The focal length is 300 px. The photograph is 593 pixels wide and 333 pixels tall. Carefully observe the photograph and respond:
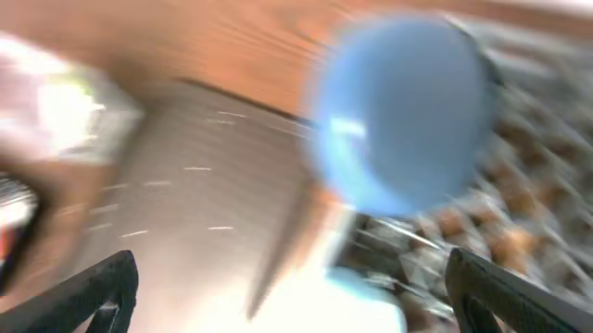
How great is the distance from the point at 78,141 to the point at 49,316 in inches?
17.25

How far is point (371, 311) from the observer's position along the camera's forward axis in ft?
0.825

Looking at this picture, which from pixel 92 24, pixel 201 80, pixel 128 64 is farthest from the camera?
pixel 92 24

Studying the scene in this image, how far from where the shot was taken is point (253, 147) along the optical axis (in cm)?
42.9

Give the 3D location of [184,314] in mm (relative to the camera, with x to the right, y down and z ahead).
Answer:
(-143, 196, 393)

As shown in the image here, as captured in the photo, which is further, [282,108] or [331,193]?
[282,108]

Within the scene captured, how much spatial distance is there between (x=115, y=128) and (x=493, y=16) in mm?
554

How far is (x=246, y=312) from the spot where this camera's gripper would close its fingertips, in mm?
325

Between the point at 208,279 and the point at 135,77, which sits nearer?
the point at 208,279

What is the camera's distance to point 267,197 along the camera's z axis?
407 millimetres

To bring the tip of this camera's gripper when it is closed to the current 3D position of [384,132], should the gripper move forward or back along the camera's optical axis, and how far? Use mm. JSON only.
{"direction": "forward", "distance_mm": 144}

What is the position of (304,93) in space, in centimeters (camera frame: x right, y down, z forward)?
(1.6, -10.4, 43.8)

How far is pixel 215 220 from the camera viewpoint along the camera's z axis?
0.416 m

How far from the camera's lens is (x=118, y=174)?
18.44 inches

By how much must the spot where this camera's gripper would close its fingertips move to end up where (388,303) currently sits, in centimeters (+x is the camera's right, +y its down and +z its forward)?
(8.6, 9.0, 17.4)

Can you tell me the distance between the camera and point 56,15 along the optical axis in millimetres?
595

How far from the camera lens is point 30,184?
50.4 cm

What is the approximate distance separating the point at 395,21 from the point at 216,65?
0.306 meters

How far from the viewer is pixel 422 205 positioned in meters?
0.270

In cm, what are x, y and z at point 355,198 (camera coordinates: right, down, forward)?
(5.7, 3.0, 27.5)

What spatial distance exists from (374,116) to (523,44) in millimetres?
189

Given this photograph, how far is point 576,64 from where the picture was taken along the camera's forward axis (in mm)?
283

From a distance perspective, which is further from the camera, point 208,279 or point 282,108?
point 282,108

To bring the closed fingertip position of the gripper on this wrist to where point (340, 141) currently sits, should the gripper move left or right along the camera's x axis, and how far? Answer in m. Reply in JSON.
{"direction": "right", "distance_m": 0.040}

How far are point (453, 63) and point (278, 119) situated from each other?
23.6 cm

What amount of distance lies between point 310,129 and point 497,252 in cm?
26.5

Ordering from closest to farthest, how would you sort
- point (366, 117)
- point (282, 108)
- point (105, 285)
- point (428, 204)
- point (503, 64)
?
point (105, 285), point (366, 117), point (428, 204), point (503, 64), point (282, 108)
